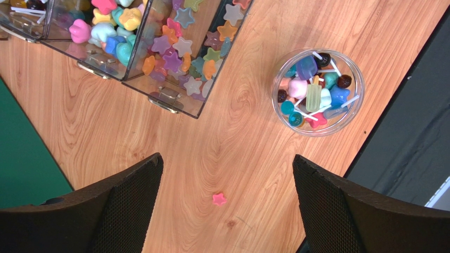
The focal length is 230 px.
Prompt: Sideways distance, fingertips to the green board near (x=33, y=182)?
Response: 0.285 metres to the left

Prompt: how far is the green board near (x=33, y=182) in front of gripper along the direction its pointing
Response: approx. 0.068 metres

